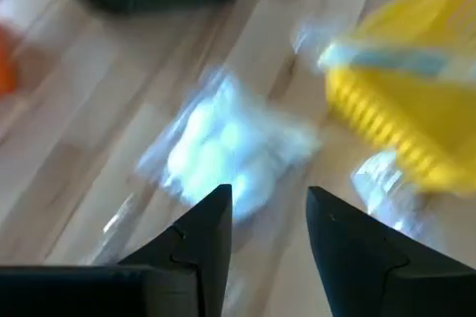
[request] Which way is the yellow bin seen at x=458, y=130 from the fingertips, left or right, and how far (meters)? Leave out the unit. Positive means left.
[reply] -0.151
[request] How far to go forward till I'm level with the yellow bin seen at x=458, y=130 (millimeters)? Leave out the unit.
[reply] 129
